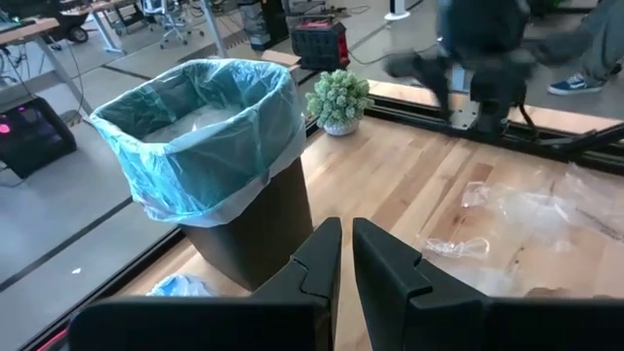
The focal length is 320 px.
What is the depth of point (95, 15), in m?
4.368
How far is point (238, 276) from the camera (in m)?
0.460
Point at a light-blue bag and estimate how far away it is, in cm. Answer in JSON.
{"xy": [198, 175], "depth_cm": 30.3}
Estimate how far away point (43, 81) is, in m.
2.599
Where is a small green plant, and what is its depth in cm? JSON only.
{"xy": [338, 101], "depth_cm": 67.6}
